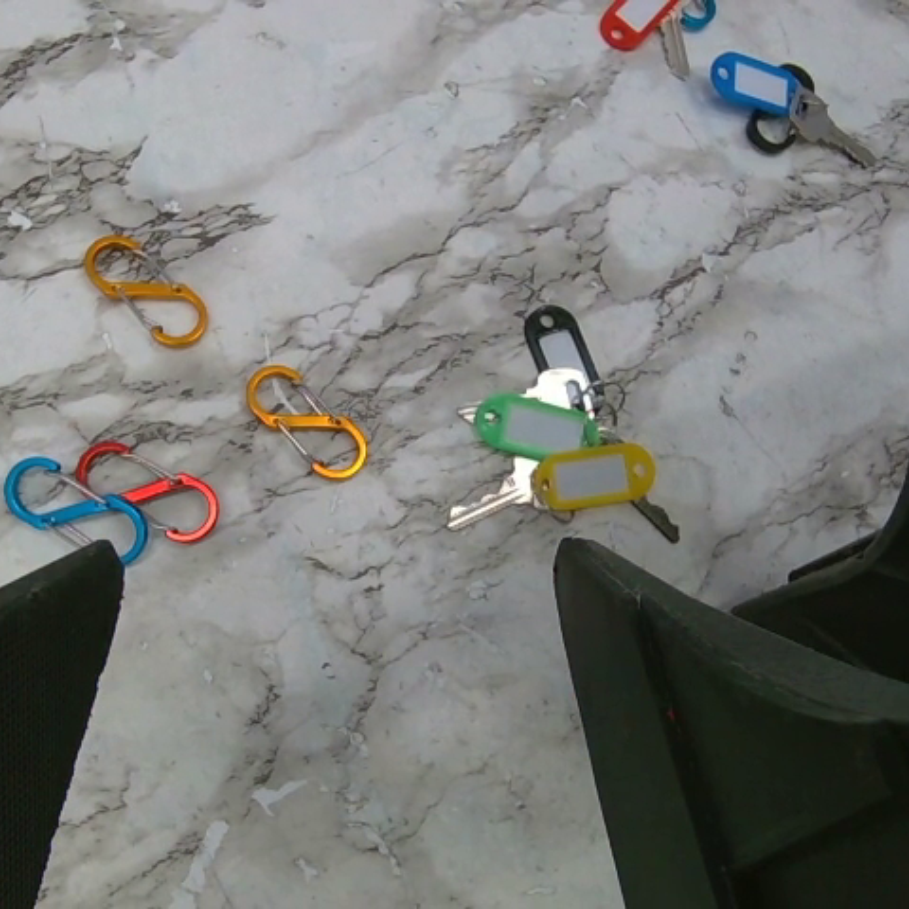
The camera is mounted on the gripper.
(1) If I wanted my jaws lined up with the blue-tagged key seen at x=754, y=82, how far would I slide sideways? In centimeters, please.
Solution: 18.0 centimeters right
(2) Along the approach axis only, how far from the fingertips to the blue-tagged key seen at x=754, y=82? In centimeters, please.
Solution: Around 26.0 centimeters
